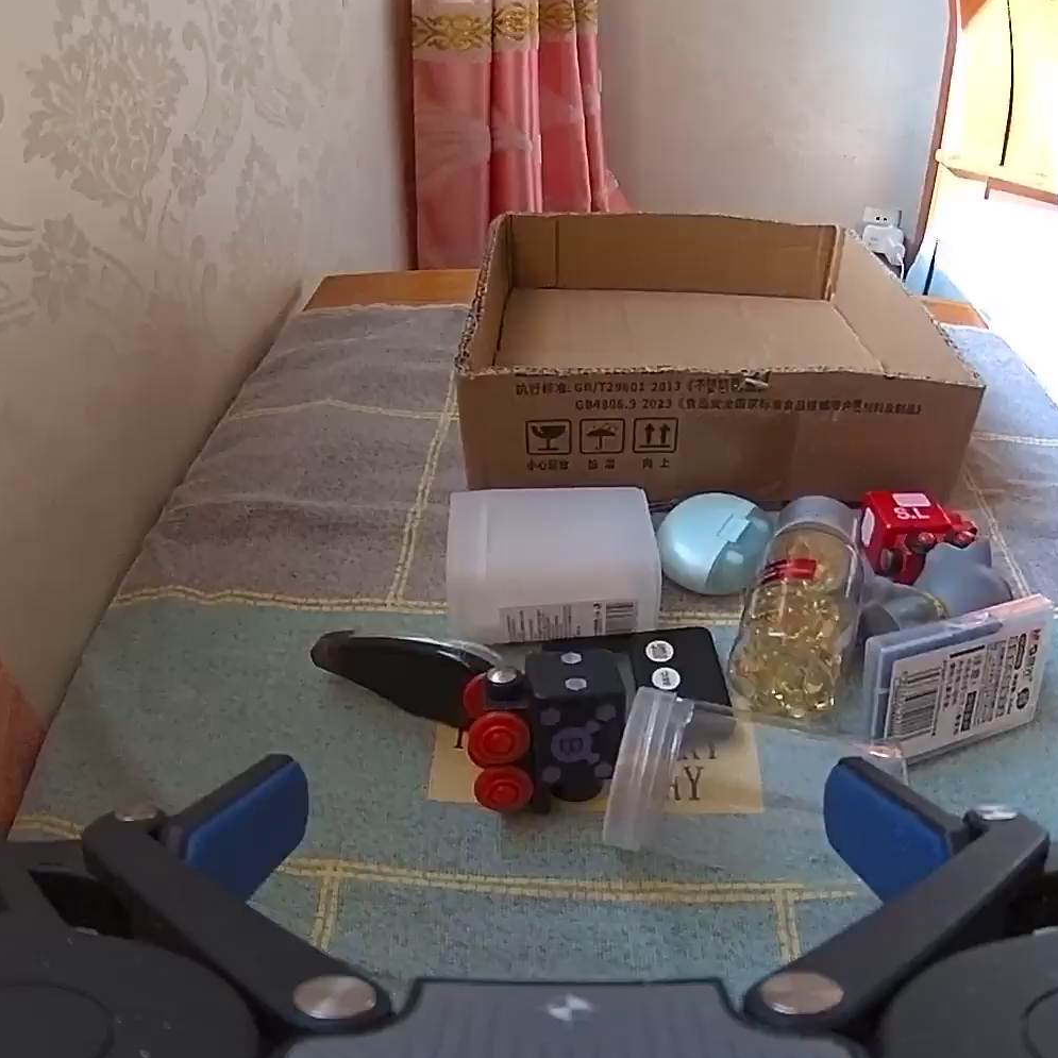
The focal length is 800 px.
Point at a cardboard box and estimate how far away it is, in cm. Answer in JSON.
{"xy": [643, 397], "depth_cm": 34.0}
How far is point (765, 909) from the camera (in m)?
0.239
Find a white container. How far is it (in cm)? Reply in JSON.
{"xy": [537, 565], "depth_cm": 30.2}
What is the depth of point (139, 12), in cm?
29.0
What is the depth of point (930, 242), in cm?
131.1
